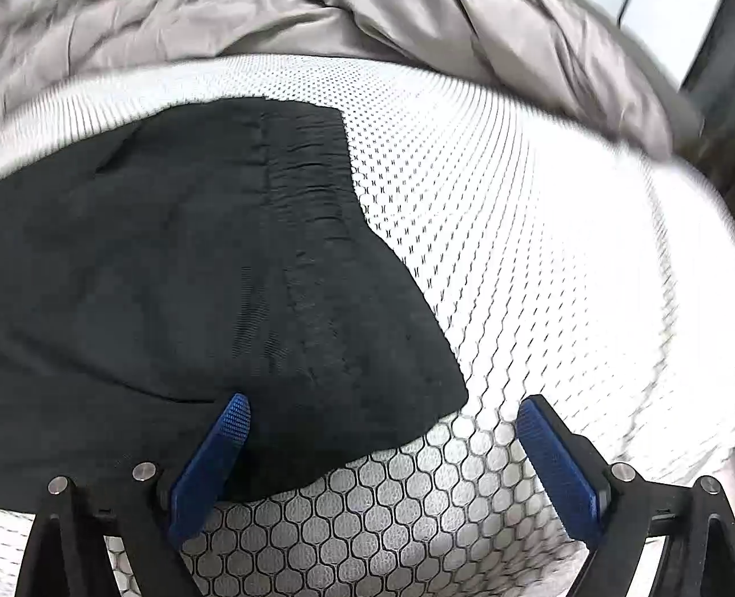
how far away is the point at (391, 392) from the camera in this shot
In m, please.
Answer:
About 0.124m.
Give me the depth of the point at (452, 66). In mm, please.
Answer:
About 376mm.
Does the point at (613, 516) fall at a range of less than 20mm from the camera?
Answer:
no
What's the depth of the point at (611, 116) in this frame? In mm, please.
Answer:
Roughly 292mm.
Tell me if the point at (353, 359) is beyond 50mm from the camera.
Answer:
yes
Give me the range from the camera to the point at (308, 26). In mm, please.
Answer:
Close to 392mm.
